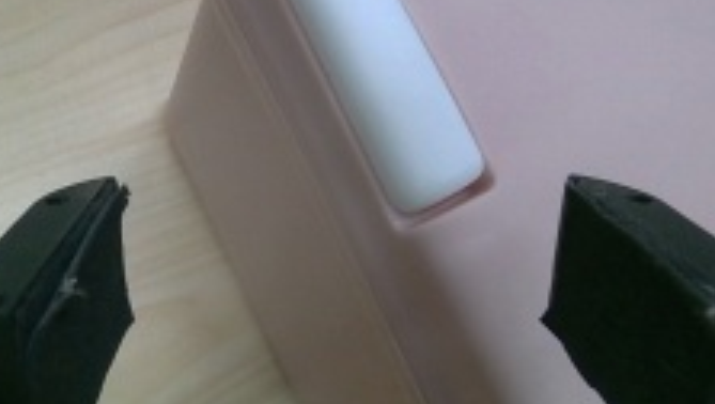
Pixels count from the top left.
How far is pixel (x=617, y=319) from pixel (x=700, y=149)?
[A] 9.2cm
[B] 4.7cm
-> [A]
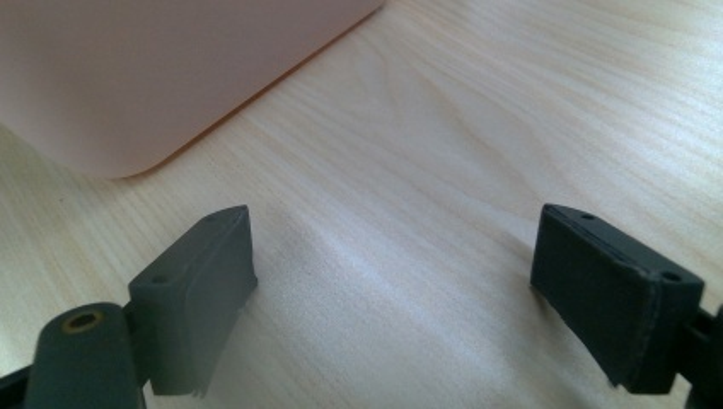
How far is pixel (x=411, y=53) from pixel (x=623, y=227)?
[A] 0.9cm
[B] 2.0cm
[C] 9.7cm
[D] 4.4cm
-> [C]
